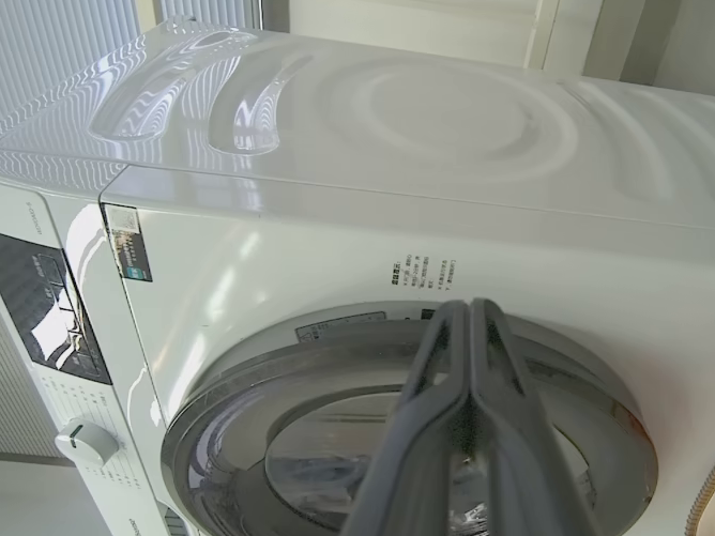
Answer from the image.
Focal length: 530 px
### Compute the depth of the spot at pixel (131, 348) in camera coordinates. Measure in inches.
20 in or so.

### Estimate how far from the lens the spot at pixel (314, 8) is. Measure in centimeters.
Looks like 129 cm.

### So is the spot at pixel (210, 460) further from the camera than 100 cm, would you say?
No

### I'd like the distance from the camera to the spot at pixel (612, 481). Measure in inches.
Somewhere near 18 in.

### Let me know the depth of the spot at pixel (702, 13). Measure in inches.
38 in or so.

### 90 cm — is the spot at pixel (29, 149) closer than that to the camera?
Yes

